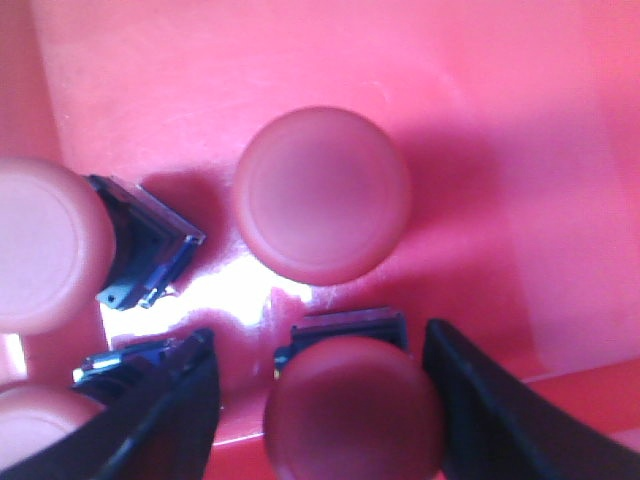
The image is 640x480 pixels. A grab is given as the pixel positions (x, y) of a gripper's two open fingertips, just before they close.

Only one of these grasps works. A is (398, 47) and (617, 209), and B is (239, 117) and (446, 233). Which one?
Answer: B

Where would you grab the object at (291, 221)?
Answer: [[213, 240], [436, 171]]

